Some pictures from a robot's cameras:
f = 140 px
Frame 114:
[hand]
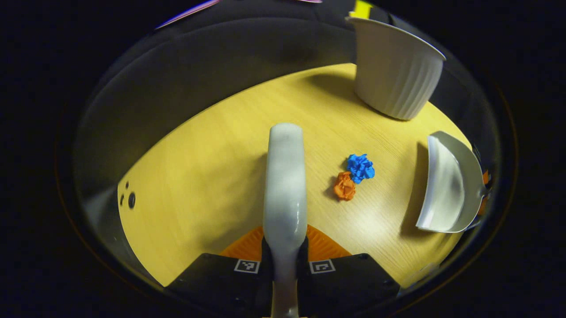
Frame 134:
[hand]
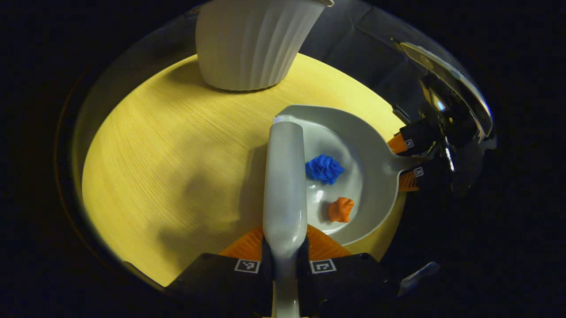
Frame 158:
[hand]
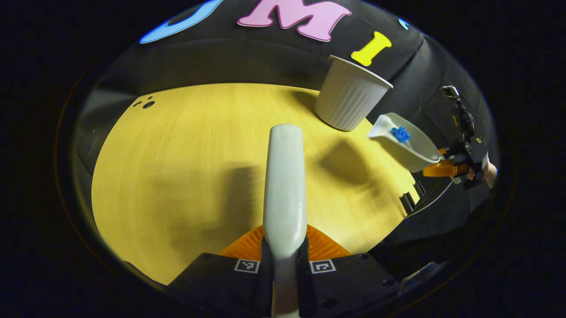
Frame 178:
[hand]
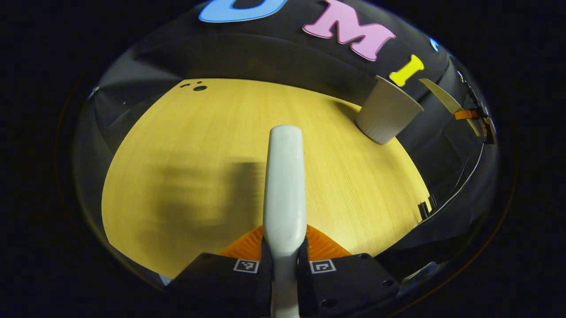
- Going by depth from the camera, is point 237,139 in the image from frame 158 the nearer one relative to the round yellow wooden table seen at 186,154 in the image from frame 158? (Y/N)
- N
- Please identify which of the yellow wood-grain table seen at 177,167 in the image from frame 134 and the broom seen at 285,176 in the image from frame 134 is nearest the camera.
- the broom
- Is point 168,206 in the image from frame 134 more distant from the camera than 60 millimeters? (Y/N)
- Y
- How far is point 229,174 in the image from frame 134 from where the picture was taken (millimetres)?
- roughly 183 millimeters
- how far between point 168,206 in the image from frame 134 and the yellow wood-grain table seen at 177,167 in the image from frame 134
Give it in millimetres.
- roughly 70 millimeters
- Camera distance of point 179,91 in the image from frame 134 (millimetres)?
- roughly 209 millimeters
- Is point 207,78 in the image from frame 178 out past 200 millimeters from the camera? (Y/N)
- Y
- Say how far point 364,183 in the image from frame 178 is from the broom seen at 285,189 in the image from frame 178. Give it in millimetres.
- roughly 304 millimeters
